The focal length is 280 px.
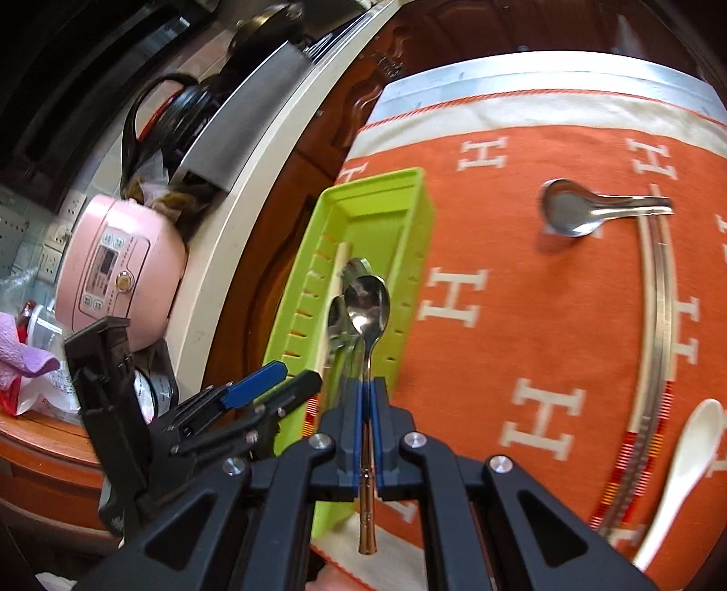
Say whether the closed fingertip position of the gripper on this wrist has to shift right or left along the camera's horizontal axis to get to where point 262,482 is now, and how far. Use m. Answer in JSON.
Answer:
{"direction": "left", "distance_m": 0.030}

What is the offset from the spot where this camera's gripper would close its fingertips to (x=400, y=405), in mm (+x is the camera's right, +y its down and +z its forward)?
(25, 33, 71)

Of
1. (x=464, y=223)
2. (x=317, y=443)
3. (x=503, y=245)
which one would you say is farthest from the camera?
(x=464, y=223)

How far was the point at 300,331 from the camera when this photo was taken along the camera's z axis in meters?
0.263

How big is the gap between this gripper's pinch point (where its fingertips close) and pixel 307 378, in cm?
6.2

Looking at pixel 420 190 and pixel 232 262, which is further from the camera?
pixel 232 262

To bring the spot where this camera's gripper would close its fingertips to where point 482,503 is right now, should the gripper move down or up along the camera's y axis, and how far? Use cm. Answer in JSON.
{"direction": "down", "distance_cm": 1.7}

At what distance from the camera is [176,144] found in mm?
347

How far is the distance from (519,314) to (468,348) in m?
0.043

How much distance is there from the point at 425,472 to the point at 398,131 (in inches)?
14.50

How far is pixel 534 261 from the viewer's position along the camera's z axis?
168 millimetres

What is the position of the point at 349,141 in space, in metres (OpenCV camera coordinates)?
(-0.029, -0.323, 0.452)

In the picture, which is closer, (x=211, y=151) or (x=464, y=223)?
(x=464, y=223)

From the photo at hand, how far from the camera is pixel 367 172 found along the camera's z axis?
31.1cm

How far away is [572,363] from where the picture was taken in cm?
13.5

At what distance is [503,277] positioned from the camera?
0.180 meters

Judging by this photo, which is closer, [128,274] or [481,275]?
[481,275]

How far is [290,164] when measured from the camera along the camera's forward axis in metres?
0.367

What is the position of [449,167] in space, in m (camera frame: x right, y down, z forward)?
(0.083, -0.143, 0.238)

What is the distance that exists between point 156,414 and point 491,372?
0.401 m

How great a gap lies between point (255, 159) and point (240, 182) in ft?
0.126

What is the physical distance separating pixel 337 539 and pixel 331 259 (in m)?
0.275

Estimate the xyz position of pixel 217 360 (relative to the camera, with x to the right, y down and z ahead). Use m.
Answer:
(-0.195, 0.063, 0.328)

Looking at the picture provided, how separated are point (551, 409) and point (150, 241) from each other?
1.543 feet

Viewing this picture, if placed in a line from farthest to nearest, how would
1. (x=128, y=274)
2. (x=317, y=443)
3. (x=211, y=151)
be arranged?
(x=211, y=151) > (x=128, y=274) > (x=317, y=443)

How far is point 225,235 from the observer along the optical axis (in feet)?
0.976

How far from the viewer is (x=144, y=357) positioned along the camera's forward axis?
0.367 m
